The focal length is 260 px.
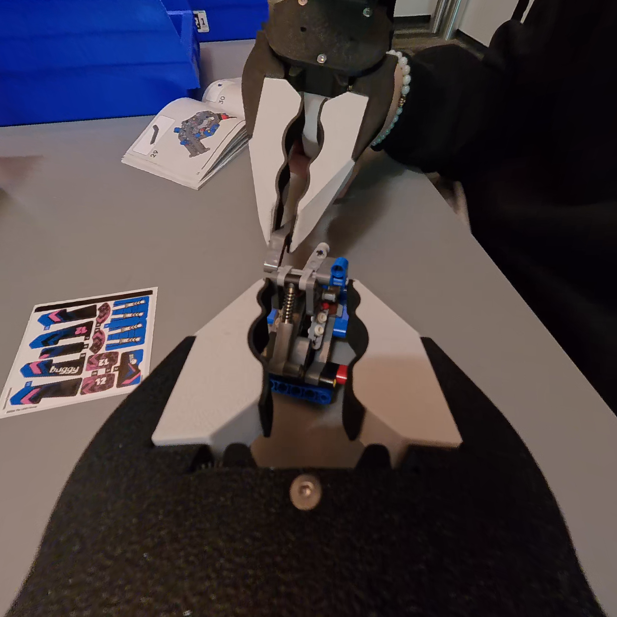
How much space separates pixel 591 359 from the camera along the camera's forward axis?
0.200 m

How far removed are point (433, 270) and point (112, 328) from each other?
0.246 metres

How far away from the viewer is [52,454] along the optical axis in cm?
14.5

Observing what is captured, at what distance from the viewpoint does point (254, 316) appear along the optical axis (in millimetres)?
104

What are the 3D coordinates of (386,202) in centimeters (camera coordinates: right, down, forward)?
(7.8, -10.5, 26.1)

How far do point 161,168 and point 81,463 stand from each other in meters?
0.302

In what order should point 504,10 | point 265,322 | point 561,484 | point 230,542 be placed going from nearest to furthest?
1. point 230,542
2. point 265,322
3. point 561,484
4. point 504,10

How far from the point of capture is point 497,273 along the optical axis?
216 mm

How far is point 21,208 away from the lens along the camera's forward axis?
9.69 inches

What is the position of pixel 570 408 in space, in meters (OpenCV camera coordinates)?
(0.161, 0.061, 0.162)

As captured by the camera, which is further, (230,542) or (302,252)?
(302,252)

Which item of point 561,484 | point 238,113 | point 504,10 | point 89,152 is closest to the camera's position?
point 561,484

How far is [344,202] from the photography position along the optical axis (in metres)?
0.260

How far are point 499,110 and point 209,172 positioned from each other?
0.297 m

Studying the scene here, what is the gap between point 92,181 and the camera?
269mm

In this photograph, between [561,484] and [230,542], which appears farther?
[561,484]

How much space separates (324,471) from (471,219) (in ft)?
1.100

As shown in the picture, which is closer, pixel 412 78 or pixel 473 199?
pixel 412 78

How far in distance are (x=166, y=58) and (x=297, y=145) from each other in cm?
22.5

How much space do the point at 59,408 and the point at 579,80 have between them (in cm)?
43.9

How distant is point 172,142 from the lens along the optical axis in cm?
28.8

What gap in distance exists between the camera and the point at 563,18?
214 millimetres

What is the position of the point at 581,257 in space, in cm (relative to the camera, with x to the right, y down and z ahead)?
(21.1, -4.0, 20.4)
